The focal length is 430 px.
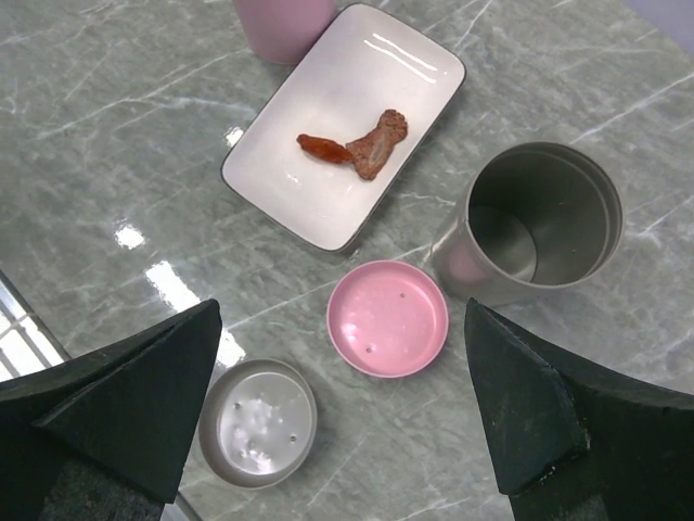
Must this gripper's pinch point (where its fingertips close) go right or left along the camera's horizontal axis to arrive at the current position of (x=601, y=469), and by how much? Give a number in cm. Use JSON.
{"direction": "right", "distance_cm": 4.4}

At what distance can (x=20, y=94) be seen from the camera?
1.588 feet

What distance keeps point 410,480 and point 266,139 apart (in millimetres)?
363

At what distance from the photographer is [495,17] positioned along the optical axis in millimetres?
484

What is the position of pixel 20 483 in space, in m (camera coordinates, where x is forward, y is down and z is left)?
(0.064, 0.034, 0.051)

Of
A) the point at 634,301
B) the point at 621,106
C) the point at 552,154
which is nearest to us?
the point at 552,154

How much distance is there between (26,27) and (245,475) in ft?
1.850

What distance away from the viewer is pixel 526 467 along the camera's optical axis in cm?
9.4

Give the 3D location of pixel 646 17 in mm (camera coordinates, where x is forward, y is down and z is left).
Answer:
(478, -272, -331)

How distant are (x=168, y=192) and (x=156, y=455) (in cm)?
40.3

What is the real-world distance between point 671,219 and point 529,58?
23.0cm

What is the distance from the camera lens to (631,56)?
1.542 feet

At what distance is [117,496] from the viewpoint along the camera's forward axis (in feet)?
0.285

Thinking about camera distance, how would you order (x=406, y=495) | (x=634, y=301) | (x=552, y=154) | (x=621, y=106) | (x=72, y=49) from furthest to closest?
(x=72, y=49)
(x=621, y=106)
(x=634, y=301)
(x=406, y=495)
(x=552, y=154)

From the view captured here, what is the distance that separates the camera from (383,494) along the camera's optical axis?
39.5 centimetres

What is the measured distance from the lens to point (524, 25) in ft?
1.578

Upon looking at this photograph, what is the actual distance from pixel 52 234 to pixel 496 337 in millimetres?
497

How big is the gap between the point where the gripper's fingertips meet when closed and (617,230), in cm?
22.8

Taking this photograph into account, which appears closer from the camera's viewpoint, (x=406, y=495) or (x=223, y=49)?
(x=406, y=495)

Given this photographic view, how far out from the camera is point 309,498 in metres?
0.396

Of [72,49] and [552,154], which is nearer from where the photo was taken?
[552,154]

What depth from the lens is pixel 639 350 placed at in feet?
1.353

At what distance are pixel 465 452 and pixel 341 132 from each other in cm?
34.0

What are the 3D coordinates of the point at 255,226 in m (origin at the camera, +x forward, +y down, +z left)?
(0.446, -0.033, 0.104)

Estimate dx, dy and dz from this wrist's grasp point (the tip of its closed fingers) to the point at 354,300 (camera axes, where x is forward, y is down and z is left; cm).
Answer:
(27.2, 2.3, -0.4)

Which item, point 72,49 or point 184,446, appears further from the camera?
point 72,49

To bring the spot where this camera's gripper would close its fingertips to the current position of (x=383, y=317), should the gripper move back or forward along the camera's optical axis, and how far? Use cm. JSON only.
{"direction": "forward", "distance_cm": 26.8}
